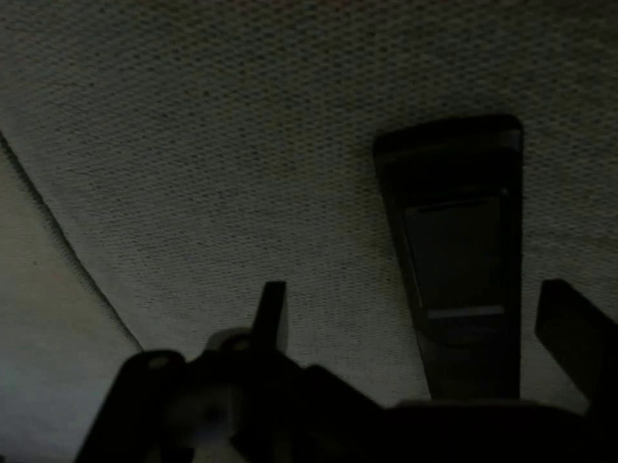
Question: Checking: how far is the spot at (235,142) from my camera right now, in mm?
Answer: Measured from the camera, the spot at (235,142) is 186 mm away.

Question: Let me know whether the spot at (283,113) is farther from the camera than 110 mm. True or false?
Answer: True.

Question: how far away is the remote from the camera in this shot
Answer in mm.
Answer: Relative to the camera, the remote sits at a depth of 193 mm.

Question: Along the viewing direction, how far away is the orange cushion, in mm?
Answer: I can't see the orange cushion here.

